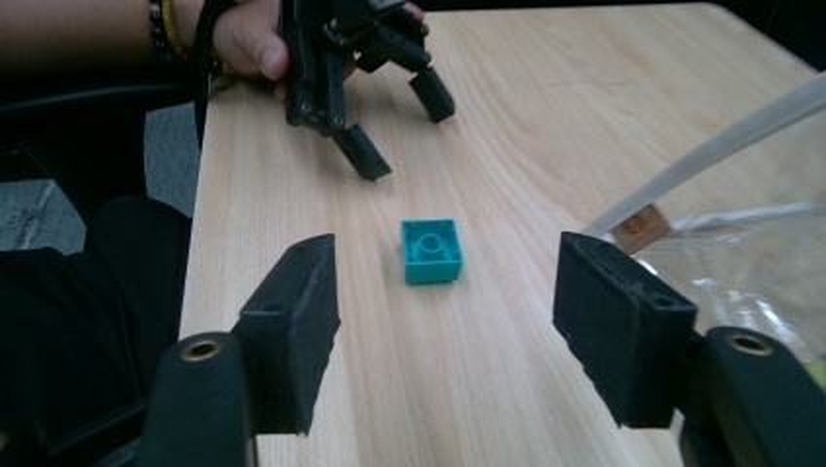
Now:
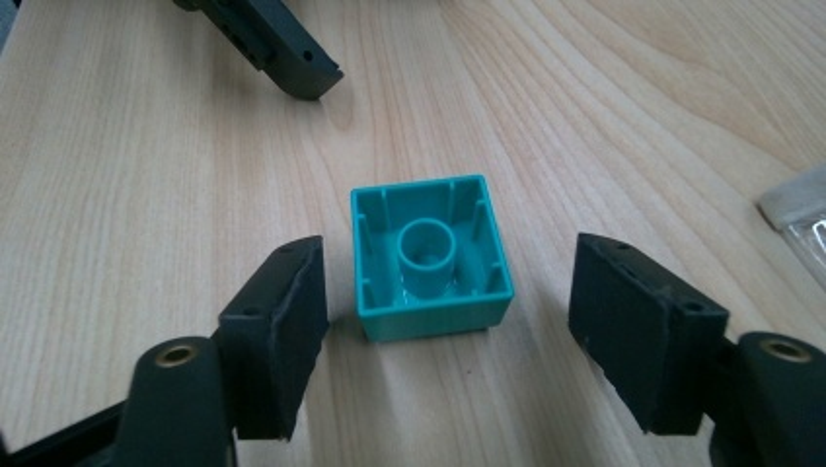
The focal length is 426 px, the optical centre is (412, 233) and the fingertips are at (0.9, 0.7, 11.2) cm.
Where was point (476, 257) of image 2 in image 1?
[449, 251]
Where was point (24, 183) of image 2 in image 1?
[233, 208]
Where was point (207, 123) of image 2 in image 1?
[319, 187]
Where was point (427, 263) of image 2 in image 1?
[430, 250]
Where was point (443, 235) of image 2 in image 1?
[437, 240]
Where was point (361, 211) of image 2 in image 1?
[405, 228]
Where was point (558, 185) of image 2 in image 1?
[487, 229]
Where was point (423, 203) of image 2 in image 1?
[428, 228]
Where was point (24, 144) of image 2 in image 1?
[227, 190]
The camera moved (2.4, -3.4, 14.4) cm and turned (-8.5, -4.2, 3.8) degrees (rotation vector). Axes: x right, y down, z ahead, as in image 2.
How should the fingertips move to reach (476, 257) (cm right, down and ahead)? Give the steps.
In image 1: (449, 251)
Lens distortion: small
Corrected for the turn = (449, 251) rotated by (8.5, 4.2, -3.8) degrees = (480, 184)
Parallax in y = 184 - 257 = -73 px
Pixels from centre = 184 - 233 = -49 px
Depth = (focal length * move down - pixels from centre * move ahead) / parallax = (426 * (-3.4) - (-49) * 14.4) / (-73) = (-1448.4 - (-705.6)) / (-73) = -742.8 / (-73) = 10.2 cm
Right of the camera = (x - centre x) * depth / focal length = (476 - 412) * 10.2 / 426 = 1.5 cm
Down from the camera = (y - centre y) * depth / focal length = (257 - 233) * 10.2 / 426 = 0.6 cm
Offset = (right, down, depth) - fingertips = (1.5, 0.6, 10.2) - (0.9, 0.7, 11.2) = (0.6, -0.1, -1.0) cm
Between the fingers? yes
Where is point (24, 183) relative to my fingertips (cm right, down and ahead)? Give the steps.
In image 1: (233, 208)
Lens distortion: small
Corrected for the turn = (233, 208) rotated by (8.5, 4.2, -3.8) degrees = (263, 156)
Parallax in x = 263 - 24 = 239 px
Pixels from centre = 263 - 412 = -149 px
Depth = (focal length * move right - pixels from centre * move ahead) / parallax = (426 * 2.4 - (-149) * 14.4) / 239 = (1022.4 - (-2145.6)) / 239 = 3168 / 239 = 13.3 cm
Right of the camera = (x - centre x) * depth / focal length = (24 - 412) * 13.3 / 426 = -12.1 cm
Down from the camera = (y - centre y) * depth / focal length = (183 - 233) * 13.3 / 426 = -1.6 cm
Offset = (right, down, depth) - fingertips = (-12.1, -1.6, 13.3) - (0.9, 0.7, 11.2) = (-13.0, -2.3, 2.1) cm
Between the fingers? no
